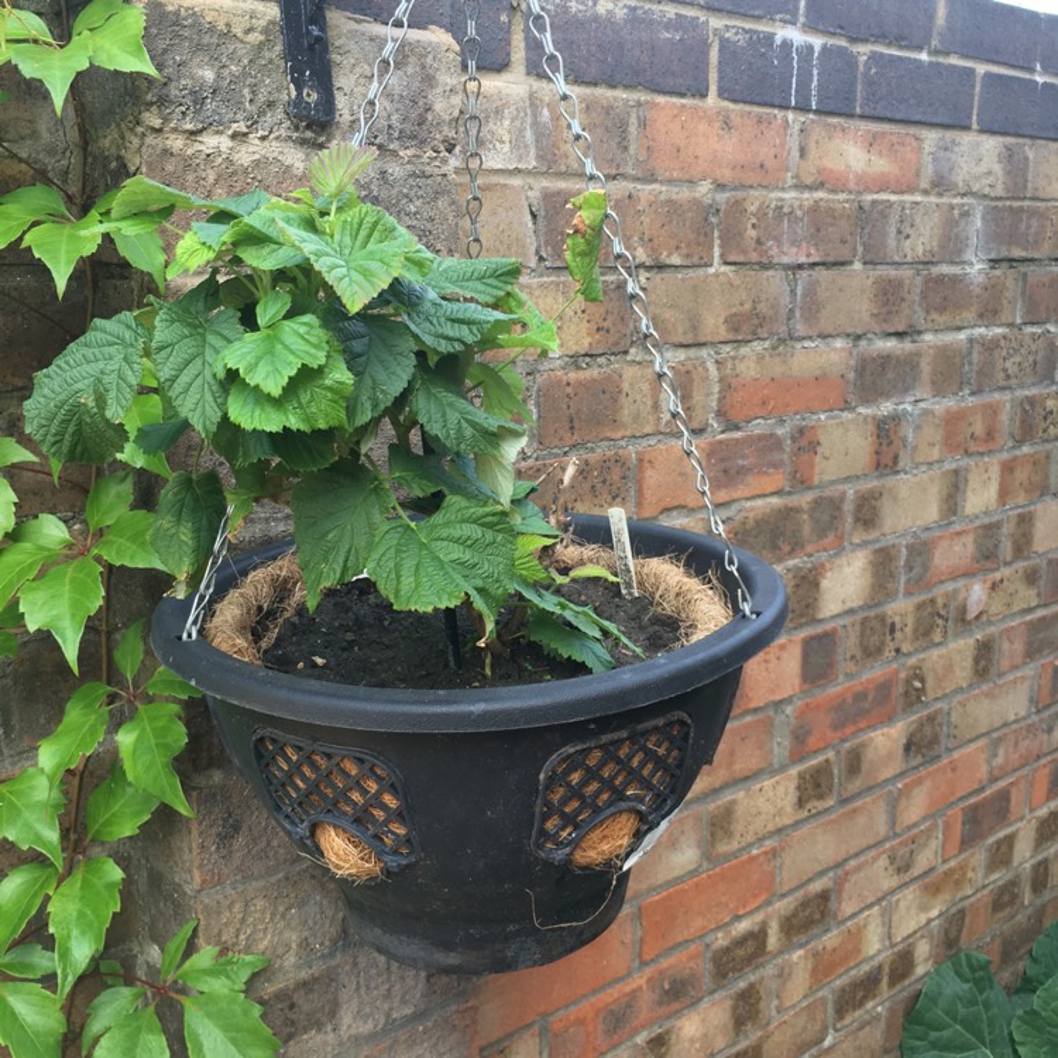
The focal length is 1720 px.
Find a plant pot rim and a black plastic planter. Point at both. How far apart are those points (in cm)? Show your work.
Plant pot rim: pixel (484, 701), depth ≈ 101.7 cm
Black plastic planter: pixel (484, 770), depth ≈ 105.2 cm
Gap across the image ≈ 4.6 cm
Depth gap = 105.2 − 101.7 = 3.5 cm
Straight-line distance = √(gap across the image² + depth gap²) = √(4.6² + 3.5²) = 5.8 cm
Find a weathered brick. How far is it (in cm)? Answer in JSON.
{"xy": [713, 144], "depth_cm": 157.8}
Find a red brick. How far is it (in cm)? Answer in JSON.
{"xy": [552, 983], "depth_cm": 156.8}
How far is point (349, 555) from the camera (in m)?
1.049
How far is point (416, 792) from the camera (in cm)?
105.9
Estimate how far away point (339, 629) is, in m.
1.197
